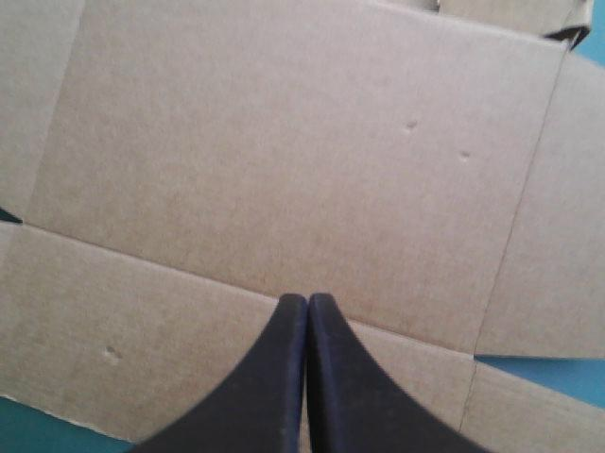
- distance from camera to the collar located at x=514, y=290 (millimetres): not in the image
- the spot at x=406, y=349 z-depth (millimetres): 263
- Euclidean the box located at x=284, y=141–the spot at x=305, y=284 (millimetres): 86
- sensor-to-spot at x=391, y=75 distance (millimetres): 281
